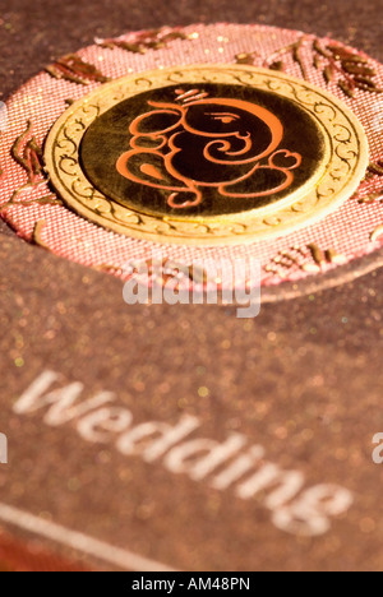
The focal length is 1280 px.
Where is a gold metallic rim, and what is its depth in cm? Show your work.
Pixel: (211, 228)
Endpoints: (45, 162), (367, 157)
Size in the image = sqrt((367 - 45)^2 + (162 - 157)^2) = 322 px
Physical size ≈ 4.0 cm
Depth = focal length * physical size / size in the image = 1280 * 4.0 / 322 = 15.9 cm
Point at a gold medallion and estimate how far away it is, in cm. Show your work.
Pixel: (206, 154)
Endpoints: (45, 157), (367, 152)
Size in the image = sqrt((367 - 45)^2 + (157 - 152)^2) = 322 px
Physical size ≈ 4.0 cm
Depth = focal length * physical size / size in the image = 1280 * 4.0 / 322 = 15.9 cm
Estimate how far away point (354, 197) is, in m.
0.156
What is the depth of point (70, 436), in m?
0.135
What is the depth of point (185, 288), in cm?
14.8
